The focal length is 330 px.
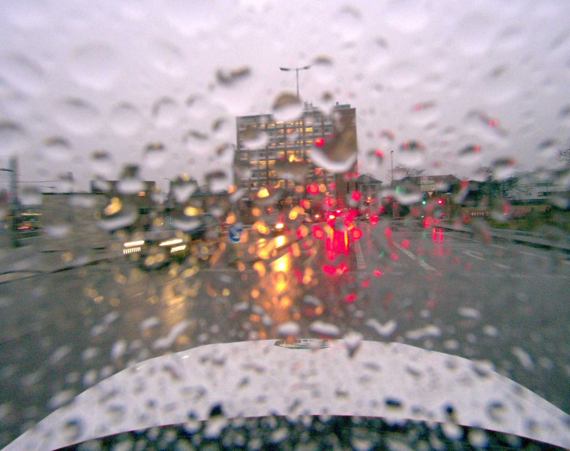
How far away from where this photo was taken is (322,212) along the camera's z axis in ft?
168

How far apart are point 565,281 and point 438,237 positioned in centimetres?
3550

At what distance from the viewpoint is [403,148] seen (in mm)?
40744

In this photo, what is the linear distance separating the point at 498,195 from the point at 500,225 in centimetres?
4971

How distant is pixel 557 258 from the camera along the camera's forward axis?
10275 millimetres

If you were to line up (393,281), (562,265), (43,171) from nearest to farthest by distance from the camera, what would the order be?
(393,281) → (562,265) → (43,171)

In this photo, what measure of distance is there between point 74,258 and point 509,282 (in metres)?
18.3

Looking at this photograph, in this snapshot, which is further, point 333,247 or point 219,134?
point 333,247

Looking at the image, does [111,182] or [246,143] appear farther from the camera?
[111,182]

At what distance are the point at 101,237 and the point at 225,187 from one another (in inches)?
414

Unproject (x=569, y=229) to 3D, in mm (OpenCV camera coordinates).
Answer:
(15642, 241, 17790)

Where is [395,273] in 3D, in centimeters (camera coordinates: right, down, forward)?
(276, 116, 823)

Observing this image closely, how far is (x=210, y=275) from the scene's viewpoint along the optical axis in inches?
408

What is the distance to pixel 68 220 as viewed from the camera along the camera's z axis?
16962mm

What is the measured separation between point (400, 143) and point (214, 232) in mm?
35964

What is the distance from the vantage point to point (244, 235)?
34.6 feet

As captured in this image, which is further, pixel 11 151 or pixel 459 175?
pixel 459 175

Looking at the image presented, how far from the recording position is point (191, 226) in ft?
33.9

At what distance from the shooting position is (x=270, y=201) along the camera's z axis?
10634 millimetres

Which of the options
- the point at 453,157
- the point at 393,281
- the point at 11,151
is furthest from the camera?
the point at 453,157

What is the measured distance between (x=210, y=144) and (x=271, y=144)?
1877mm

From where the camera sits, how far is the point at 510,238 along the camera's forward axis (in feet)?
55.1

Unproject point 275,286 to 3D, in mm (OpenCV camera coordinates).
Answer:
(-298, 1850, 10467)
